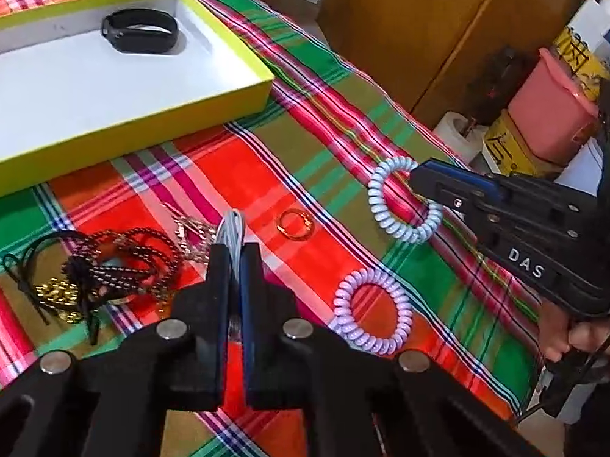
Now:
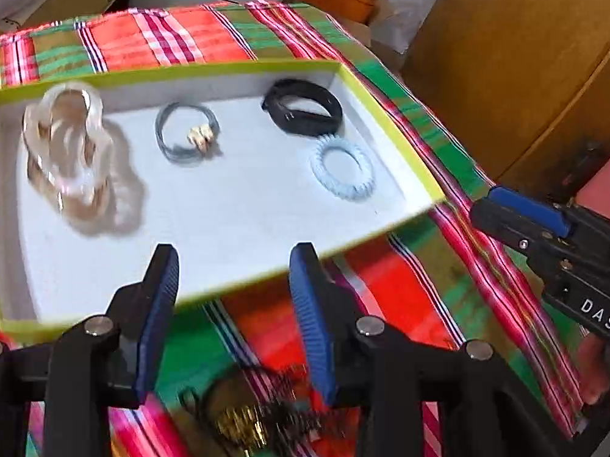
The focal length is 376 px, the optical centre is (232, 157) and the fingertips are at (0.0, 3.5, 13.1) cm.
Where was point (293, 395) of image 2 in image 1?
[98, 253]
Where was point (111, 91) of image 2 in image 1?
out of view
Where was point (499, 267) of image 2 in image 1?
[371, 145]
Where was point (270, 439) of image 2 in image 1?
[78, 298]
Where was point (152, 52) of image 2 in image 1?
[11, 10]
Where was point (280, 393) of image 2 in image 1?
[85, 251]
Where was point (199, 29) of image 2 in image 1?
out of view
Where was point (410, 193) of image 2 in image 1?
[238, 76]
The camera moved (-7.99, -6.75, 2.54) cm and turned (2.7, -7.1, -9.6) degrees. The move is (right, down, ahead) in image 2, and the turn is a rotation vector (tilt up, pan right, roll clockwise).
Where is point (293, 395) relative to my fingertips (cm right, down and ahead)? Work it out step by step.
In image 1: (98, 253)
Lens distortion: too large to triangulate
Depth ≈ 15.3 cm
Right of the camera ≈ 2.9 cm
Down from the camera ≈ 11.5 cm
Offset = (right, down, depth) − fingertips = (2.9, 11.5, 15.3) − (0.0, 3.5, 13.1) = (2.9, 8.0, 2.2) cm
Between the fingers? no
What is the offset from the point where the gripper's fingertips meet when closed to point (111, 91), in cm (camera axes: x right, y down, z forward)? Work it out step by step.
In image 1: out of view, so can't triangulate
Depth ≈ 24.1 cm
Right of the camera ≈ -8.1 cm
Down from the camera ≈ -4.4 cm
Offset = (right, down, depth) − fingertips = (-8.1, -4.4, 24.1) − (0.0, 3.5, 13.1) = (-8.1, -7.9, 11.0) cm
Between the fingers? no
